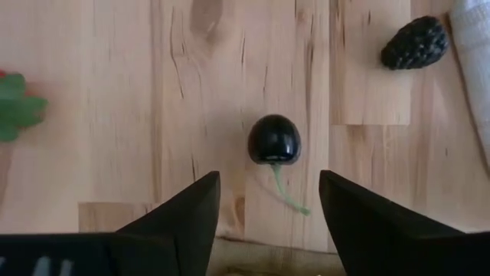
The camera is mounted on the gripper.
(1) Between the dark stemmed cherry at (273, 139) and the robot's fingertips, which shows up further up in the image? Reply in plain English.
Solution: In the image, the dark stemmed cherry at (273, 139) appears further up.
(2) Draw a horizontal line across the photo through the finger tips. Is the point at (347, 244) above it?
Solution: Nope.
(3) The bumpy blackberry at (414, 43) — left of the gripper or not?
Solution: nope
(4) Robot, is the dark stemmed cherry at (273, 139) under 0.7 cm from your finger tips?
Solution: nope
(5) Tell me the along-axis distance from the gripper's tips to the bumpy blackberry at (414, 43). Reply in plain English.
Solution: Ignoring sideways offset, the bumpy blackberry at (414, 43) is ahead of the fingertips along the tool axis by 27 mm.
